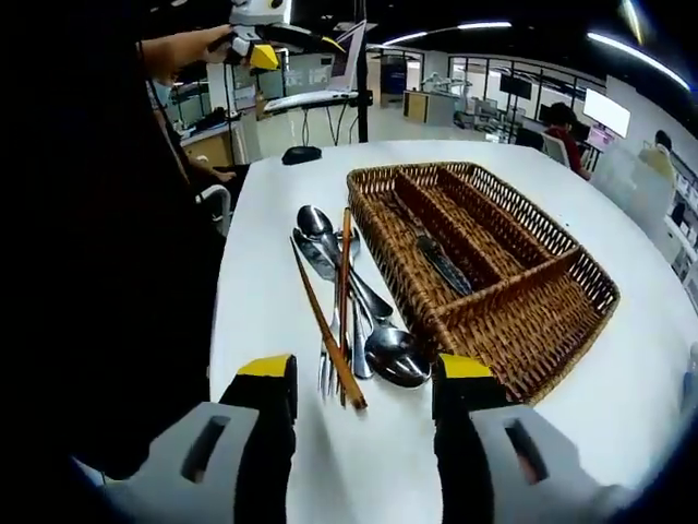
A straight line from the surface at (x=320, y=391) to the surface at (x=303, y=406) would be 0.7 inches long.
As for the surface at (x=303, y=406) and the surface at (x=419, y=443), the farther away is the surface at (x=303, y=406).
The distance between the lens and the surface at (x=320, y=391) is 6.2 inches.
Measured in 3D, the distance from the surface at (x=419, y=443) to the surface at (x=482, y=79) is 272.2 inches.
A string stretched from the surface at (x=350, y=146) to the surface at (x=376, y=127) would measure 163.6 inches.
